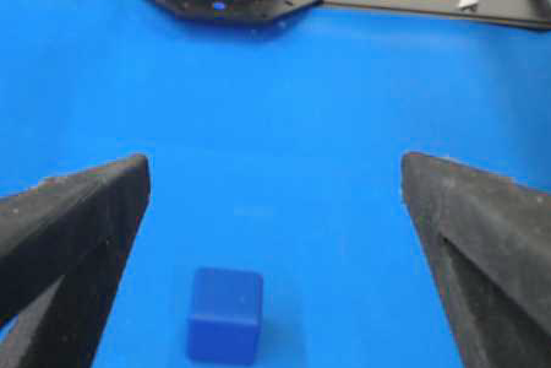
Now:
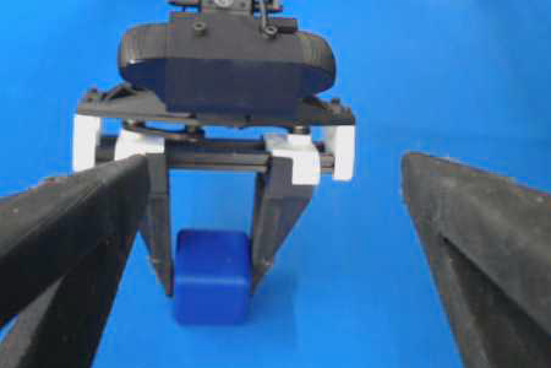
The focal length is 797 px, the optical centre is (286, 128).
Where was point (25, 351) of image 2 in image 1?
on the gripper
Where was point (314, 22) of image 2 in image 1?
[320, 69]
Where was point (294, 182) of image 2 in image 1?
moved
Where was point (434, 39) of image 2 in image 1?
[437, 86]
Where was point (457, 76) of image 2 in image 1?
[460, 122]
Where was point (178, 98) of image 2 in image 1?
moved
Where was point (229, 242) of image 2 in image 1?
[238, 281]
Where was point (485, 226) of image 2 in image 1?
on the gripper
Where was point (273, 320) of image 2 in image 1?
[280, 360]
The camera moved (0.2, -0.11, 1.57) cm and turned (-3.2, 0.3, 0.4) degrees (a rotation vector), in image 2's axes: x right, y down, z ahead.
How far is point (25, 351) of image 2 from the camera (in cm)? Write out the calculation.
In image 1: it moves with the camera, so can't triangulate
Estimated depth ≈ 11.9 cm
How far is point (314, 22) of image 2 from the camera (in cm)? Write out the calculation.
In image 1: (320, 69)
Lens distortion: small
With the camera's turn undone = (320, 69) rotated by (3.2, -0.3, -0.4) degrees = (315, 24)
Disparity in y = 24 - 22 = 2 px, too small to triangulate
Estimated depth ≈ 69.1 cm
